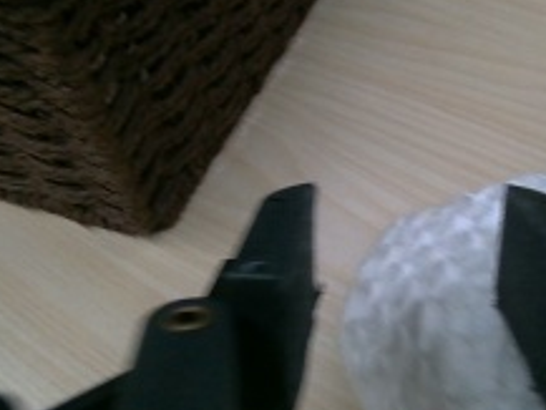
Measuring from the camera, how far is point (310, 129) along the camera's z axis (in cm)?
23.4

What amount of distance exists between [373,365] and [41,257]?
143 mm

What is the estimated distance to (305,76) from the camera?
0.25 m

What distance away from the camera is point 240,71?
22.8cm

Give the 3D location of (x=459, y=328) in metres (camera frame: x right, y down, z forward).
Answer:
(0.033, 0.022, 0.094)

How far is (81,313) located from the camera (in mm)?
196

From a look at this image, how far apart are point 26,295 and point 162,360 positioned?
6.13 inches

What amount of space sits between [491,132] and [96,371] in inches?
6.88

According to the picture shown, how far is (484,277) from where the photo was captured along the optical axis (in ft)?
0.32

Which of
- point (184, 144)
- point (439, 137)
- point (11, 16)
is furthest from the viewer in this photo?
point (439, 137)

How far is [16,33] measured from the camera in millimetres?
141

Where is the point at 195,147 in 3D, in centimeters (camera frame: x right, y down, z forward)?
(-2.8, -2.2, 21.1)

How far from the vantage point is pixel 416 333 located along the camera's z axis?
0.326 feet

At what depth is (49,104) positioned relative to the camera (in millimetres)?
161

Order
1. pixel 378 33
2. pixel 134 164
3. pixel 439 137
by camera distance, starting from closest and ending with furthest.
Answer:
pixel 134 164 → pixel 439 137 → pixel 378 33

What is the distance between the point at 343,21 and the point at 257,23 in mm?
65

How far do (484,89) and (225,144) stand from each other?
0.12 meters

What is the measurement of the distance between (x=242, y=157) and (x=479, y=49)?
12.9 cm

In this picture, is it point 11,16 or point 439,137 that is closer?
point 11,16

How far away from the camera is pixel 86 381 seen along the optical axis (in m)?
0.18

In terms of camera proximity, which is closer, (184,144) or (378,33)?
(184,144)

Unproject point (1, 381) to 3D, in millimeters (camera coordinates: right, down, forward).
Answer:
(-83, 54, 185)
